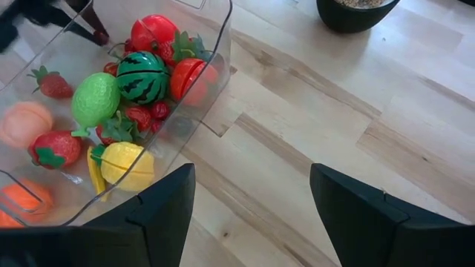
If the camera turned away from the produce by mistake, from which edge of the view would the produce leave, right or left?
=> left
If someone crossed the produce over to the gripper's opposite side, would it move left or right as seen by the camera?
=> right
